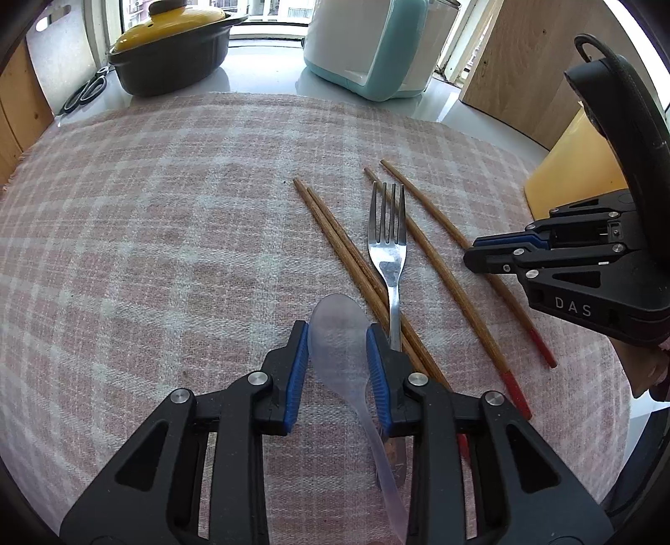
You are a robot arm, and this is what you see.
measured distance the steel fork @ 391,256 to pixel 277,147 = 11.8 cm
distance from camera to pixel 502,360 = 13.6 cm
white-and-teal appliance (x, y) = 368,46
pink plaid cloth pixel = 167,252
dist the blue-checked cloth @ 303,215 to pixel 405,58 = Not in this picture
